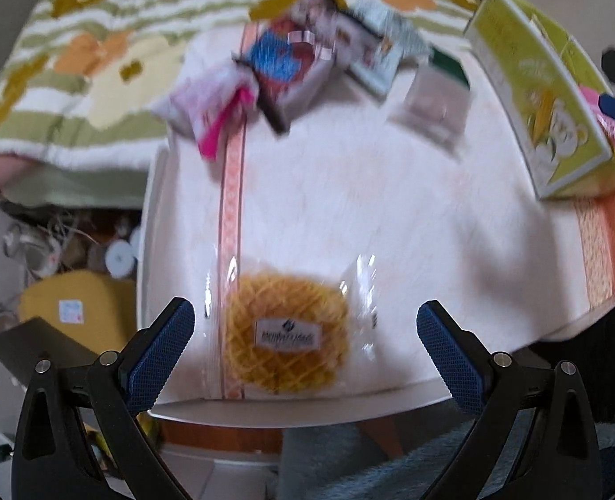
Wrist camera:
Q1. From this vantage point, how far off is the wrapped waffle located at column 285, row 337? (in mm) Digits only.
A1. 177

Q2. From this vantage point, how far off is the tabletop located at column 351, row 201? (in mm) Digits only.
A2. 235

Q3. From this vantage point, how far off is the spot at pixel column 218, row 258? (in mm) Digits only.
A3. 213

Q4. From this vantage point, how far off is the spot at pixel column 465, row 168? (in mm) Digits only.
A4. 255

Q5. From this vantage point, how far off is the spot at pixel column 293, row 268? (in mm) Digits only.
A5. 217

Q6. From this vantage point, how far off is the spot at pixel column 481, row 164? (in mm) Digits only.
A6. 259

